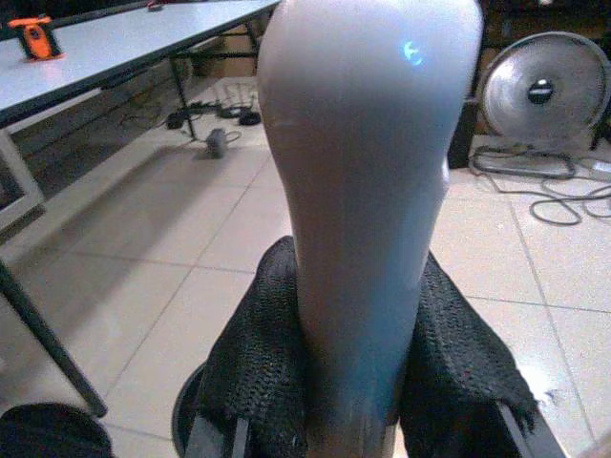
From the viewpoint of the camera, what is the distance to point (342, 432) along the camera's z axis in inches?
2.72

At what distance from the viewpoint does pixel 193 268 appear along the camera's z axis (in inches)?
46.57

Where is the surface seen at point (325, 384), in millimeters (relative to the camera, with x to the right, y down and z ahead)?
(3, 25, 63)

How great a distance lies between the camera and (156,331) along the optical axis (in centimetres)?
99.7

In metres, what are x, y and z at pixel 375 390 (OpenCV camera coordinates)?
(0.011, 0.026, 0.063)

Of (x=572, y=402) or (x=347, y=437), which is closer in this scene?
(x=347, y=437)

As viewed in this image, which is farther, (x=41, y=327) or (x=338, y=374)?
(x=41, y=327)

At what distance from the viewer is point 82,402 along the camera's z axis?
2.783 feet

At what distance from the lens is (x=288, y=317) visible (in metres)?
0.06

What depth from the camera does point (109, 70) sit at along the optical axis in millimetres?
726

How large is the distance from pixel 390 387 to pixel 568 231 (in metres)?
1.38

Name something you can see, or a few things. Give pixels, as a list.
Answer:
- broom handle (368, 191)

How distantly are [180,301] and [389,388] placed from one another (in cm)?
109.1

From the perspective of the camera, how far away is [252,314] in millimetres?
66

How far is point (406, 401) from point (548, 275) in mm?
1173

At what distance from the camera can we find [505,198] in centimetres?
135.7

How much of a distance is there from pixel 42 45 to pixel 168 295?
0.67 metres

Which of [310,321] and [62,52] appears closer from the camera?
[310,321]
